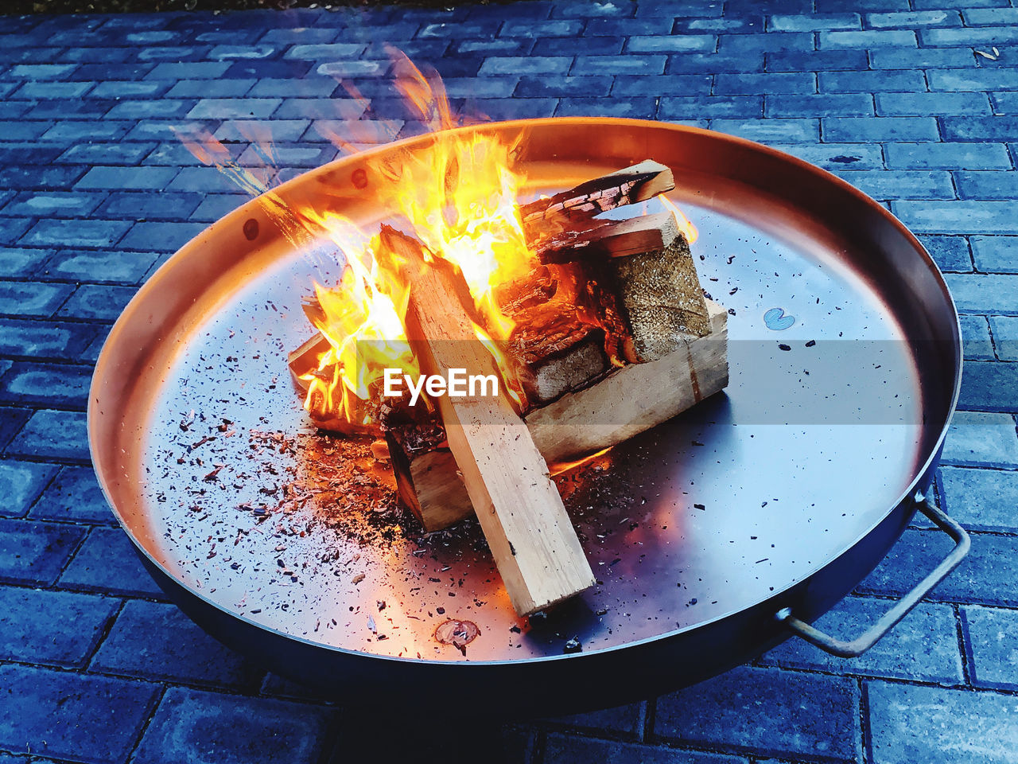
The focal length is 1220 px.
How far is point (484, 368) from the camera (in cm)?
97.4
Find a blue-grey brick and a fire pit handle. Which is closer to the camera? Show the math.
Blue-grey brick: pixel (887, 654), depth ≈ 113.2 cm
Fire pit handle: pixel (895, 610), depth ≈ 91.0 cm
Compare the depths: 91.0 < 113.2
Closer: fire pit handle
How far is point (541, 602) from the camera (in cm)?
87.8
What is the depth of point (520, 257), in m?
1.044
